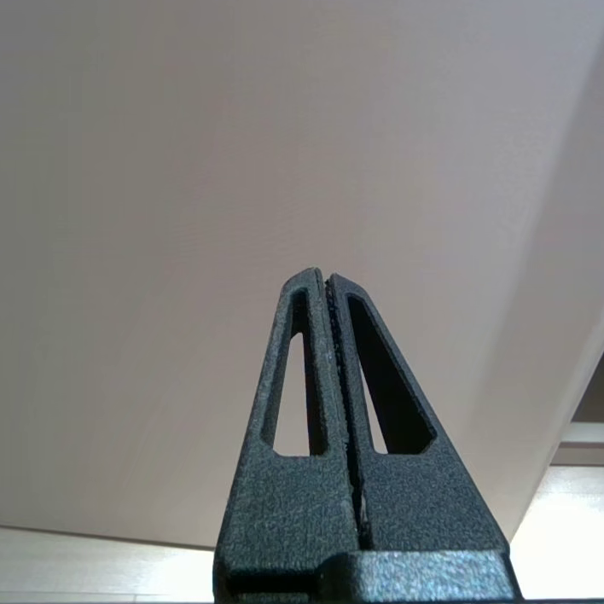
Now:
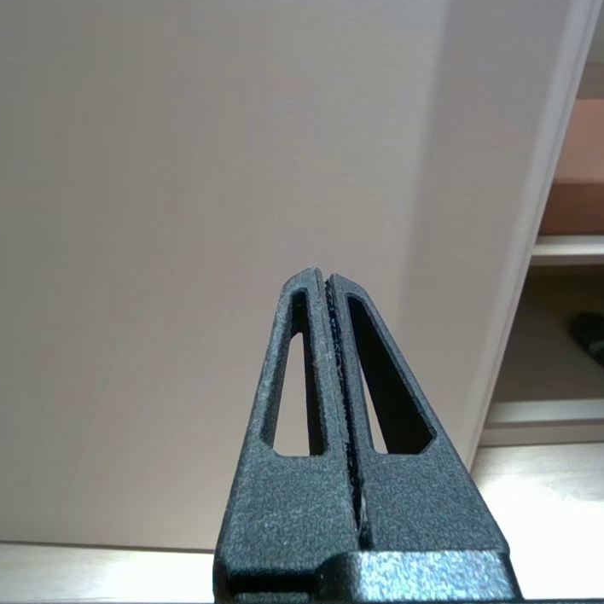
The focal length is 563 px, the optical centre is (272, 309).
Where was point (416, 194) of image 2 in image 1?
[539, 213]
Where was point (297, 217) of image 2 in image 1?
[418, 227]
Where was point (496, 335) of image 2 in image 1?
[591, 356]
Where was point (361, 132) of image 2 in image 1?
[496, 149]
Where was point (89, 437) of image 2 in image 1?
[169, 432]
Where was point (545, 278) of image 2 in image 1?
hidden
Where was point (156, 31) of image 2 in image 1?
[316, 37]
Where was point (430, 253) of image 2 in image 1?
[541, 271]
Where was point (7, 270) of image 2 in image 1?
[119, 262]
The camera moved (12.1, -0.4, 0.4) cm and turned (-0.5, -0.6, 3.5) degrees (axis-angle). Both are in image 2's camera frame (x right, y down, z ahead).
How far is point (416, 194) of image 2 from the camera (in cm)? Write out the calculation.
In image 1: (539, 213)
Lens distortion: small
Corrected for the turn = (539, 213) rotated by (0.5, 0.6, -3.5) degrees = (540, 191)
Parallax in x = 540 - 416 = 124 px
Pixels from centre = 540 - 272 = 268 px
Depth = (focal length * move right - pixels from centre * move ahead) / parallax = (563 * 12.1 - 268 * 0.4) / 124 = (6812.3 - 107.2) / 124 = 6705.1 / 124 = 54.1 cm
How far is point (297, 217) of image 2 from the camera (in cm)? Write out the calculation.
In image 1: (418, 227)
Lens distortion: small
Corrected for the turn = (418, 227) rotated by (0.5, 0.6, -3.5) degrees = (419, 213)
Parallax in x = 419 - 297 = 122 px
Pixels from centre = 419 - 272 = 147 px
Depth = (focal length * move right - pixels from centre * move ahead) / parallax = (563 * 12.1 - 147 * 0.4) / 122 = (6812.3 - 58.8) / 122 = 6753.5 / 122 = 55.4 cm
